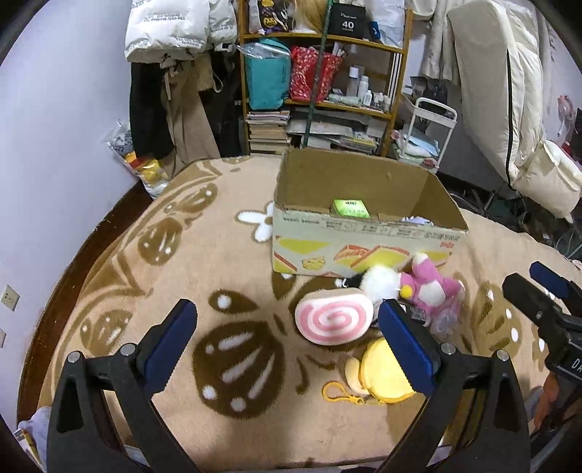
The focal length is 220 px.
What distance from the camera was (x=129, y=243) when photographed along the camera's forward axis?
0.32 meters

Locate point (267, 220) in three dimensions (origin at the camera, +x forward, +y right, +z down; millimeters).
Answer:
(362, -32, -28)

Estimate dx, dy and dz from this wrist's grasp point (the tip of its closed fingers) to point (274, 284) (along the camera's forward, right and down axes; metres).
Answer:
(0.155, -0.018, 0.026)

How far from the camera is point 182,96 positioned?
75.9cm

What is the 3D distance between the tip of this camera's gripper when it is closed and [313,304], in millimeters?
96

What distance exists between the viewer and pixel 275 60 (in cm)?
67.8

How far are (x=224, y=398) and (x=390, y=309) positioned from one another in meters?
0.21

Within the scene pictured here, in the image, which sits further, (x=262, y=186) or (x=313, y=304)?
(x=262, y=186)

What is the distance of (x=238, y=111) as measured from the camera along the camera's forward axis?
0.96 m

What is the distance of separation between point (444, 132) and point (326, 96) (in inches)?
30.46

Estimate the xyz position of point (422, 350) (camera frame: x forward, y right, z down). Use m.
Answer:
(0.066, 0.051, 0.043)

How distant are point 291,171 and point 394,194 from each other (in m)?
0.18

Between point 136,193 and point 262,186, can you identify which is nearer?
point 262,186

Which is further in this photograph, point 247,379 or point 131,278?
point 131,278

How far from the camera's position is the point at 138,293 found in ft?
0.93

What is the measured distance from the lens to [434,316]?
23.7 centimetres

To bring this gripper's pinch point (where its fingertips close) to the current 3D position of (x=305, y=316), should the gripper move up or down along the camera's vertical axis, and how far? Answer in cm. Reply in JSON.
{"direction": "down", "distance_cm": 4.4}

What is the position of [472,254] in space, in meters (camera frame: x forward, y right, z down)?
(0.328, 0.360, 0.033)

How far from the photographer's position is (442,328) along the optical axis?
221mm

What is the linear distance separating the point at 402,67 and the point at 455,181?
3.030 ft

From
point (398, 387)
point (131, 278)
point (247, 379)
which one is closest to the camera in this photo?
point (398, 387)

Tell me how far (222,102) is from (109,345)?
1.12 metres

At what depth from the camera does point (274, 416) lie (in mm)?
186

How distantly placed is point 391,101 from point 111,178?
1402 millimetres

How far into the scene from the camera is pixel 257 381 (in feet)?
0.69

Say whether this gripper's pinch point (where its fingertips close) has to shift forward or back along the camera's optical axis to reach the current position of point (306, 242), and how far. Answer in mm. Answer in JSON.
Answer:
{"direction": "forward", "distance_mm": 112}

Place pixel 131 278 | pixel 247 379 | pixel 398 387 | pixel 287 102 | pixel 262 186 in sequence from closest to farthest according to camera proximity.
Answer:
pixel 398 387, pixel 247 379, pixel 131 278, pixel 262 186, pixel 287 102
